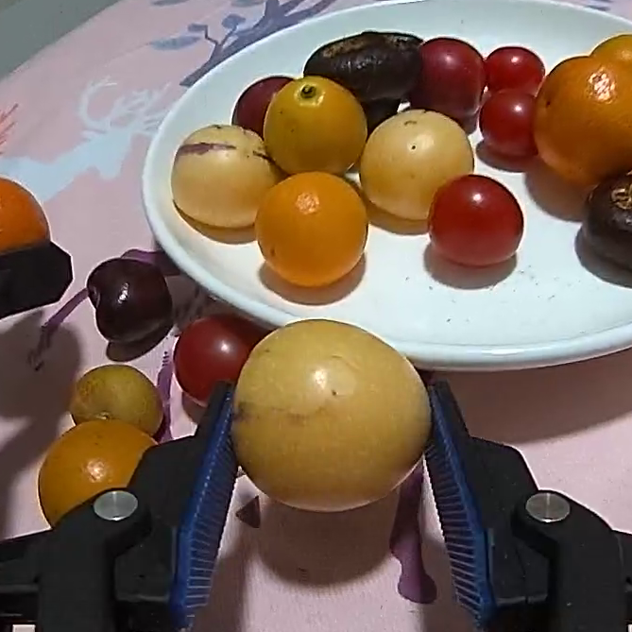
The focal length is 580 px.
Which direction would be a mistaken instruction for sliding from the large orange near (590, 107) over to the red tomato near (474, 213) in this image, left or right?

right

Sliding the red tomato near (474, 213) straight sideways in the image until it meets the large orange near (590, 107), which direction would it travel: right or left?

right

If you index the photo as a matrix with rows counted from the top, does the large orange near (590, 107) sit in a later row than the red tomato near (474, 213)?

no

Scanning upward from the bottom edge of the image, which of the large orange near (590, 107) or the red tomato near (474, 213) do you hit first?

the red tomato

